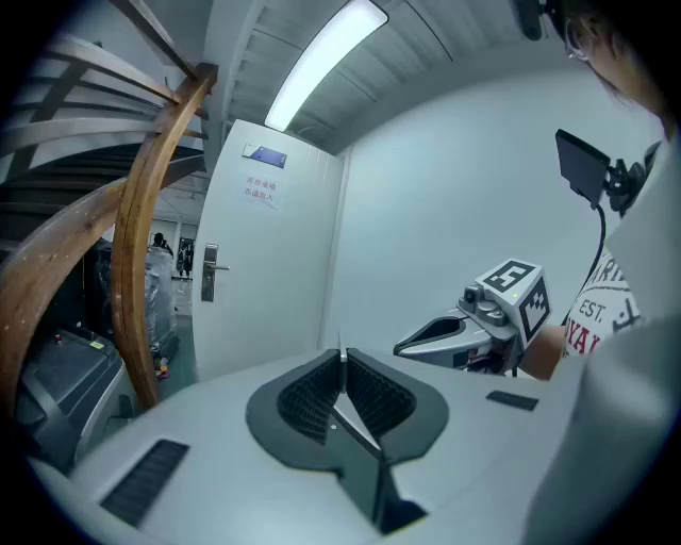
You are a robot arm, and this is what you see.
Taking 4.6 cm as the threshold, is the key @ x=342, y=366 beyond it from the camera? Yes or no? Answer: Yes.
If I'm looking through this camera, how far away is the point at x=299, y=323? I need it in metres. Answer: 1.125 m.
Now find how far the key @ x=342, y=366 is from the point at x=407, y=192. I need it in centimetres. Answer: 90.4 cm.
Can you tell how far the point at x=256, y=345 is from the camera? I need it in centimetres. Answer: 97.7 cm.
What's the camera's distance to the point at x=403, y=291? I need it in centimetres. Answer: 75.7 cm.
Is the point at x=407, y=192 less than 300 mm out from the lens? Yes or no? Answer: No.
